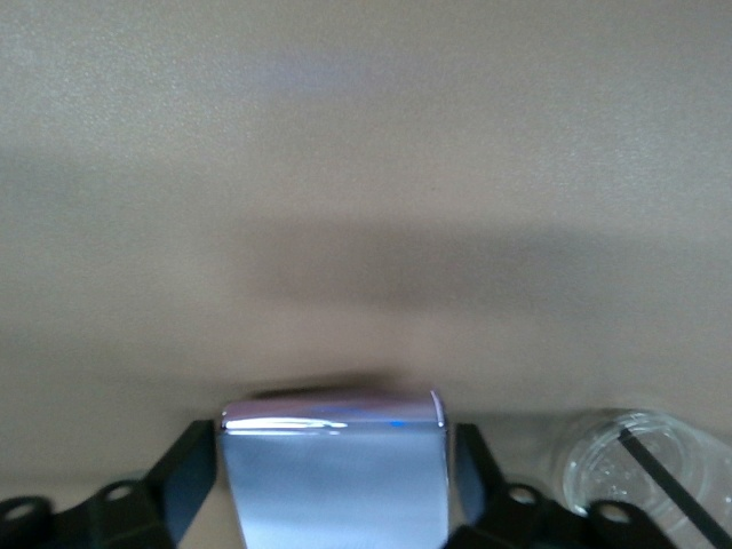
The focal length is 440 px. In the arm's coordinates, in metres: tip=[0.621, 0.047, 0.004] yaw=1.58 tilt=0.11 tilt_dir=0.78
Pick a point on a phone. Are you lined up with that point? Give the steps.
Phone: pixel (332, 469)
Going straight down, the gripper lands at: (339, 437)
Offset right in the image ≈ -0.003 m
Offset up in the image ≈ 0.002 m
Image right, in the arm's axes = (cos(yaw), sin(yaw)) = (cos(1.58), sin(1.58)) = (-0.009, 1.000)
Image up, in the arm's axes = (-sin(yaw), cos(yaw)) = (-1.000, -0.009)
Move = offset right * image right + offset up * image up = -0.003 * (-0.009, 1.000) + 0.002 * (-1.000, -0.009) = (-0.002, -0.003) m
New position = tip + move = (0.621, 0.047) + (-0.002, -0.003) = (0.619, 0.044) m
Distance to move = sqrt((-0.002)^2 + (-0.003)^2) = 0.004 m
Lined up (within 0.02 m)? 0.004 < 0.02, so yes
